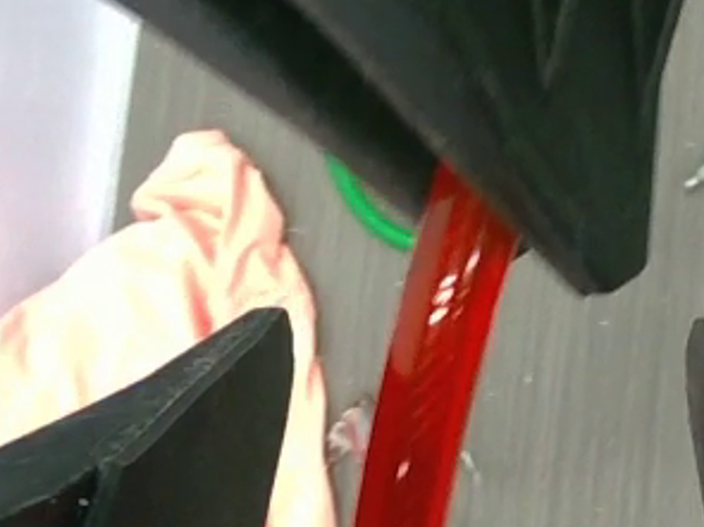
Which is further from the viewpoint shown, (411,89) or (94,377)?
(94,377)

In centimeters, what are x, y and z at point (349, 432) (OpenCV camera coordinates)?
(0.0, 10.2, 57.9)

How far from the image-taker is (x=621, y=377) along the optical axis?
47.3 centimetres

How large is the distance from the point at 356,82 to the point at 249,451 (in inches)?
1.81

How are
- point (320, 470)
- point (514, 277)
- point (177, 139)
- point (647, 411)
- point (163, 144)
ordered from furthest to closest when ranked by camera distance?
point (163, 144), point (177, 139), point (320, 470), point (514, 277), point (647, 411)

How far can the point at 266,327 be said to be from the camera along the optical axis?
0.443 ft

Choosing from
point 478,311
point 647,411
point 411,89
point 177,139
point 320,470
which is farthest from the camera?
point 177,139

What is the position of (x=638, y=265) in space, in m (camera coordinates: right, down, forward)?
(0.039, 0.000, 0.123)

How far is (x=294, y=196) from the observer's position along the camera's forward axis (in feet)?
2.021

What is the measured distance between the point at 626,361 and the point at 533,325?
57 mm

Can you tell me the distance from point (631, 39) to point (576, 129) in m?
0.017

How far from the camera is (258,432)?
12.2 cm

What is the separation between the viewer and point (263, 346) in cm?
12.8

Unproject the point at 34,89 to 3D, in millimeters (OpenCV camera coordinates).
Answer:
(-221, -124, 697)

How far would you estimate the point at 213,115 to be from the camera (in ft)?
2.188

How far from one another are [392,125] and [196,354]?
3.7 cm

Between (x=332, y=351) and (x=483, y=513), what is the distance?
0.455 feet

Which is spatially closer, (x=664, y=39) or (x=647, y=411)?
(x=664, y=39)

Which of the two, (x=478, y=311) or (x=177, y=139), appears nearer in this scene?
(x=478, y=311)

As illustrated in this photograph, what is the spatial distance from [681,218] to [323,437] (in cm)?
25.7

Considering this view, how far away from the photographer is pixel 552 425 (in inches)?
19.54

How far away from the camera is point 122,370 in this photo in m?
0.598

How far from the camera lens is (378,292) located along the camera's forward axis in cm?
57.2
